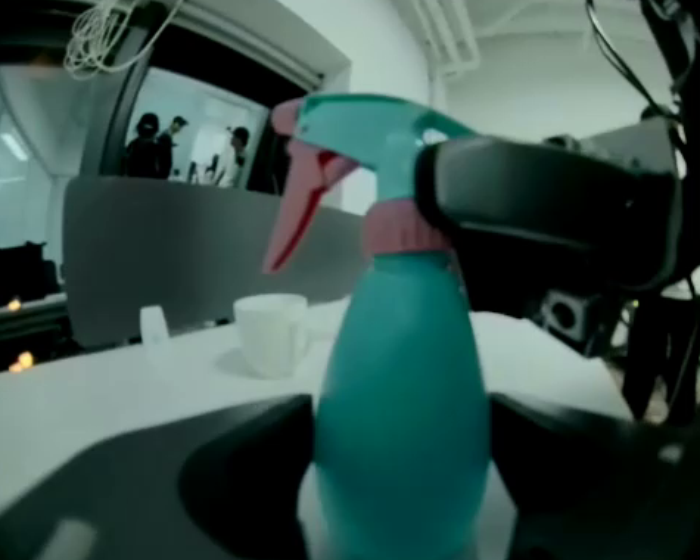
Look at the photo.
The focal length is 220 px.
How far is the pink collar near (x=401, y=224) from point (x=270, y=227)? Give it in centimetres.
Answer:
about 43.1 centimeters
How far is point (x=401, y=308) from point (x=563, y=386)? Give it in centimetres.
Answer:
about 24.9 centimeters
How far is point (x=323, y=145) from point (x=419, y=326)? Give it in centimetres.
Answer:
about 8.5 centimeters
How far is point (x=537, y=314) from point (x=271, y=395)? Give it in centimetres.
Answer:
about 23.8 centimeters
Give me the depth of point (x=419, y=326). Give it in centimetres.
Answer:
about 5.8 centimeters
